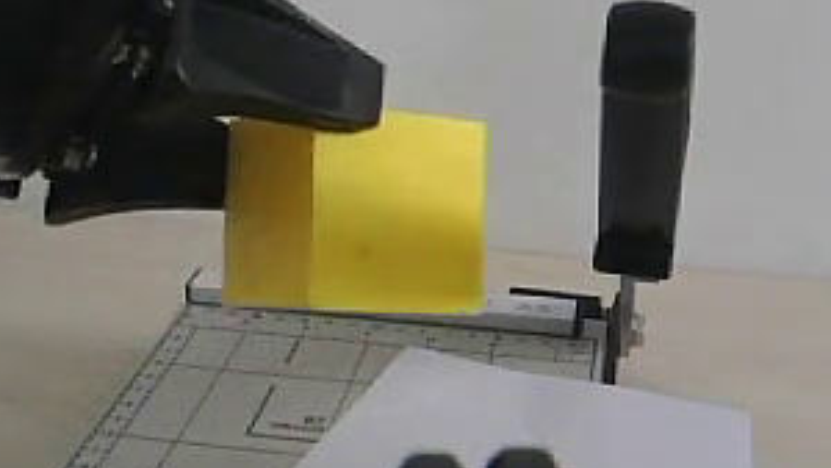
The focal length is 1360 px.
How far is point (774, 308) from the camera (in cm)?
66.9
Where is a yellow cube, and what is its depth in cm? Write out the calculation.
Location: (361, 220)
Edges: (228, 211), (483, 211)
Apparent size = 483 - 228 = 255 px
Actual size ≈ 7.0 cm
Depth = focal length · actual size / apparent size = 1360 · 7.0 / 255 = 37.3 cm
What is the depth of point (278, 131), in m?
0.362
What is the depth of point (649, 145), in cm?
28.9
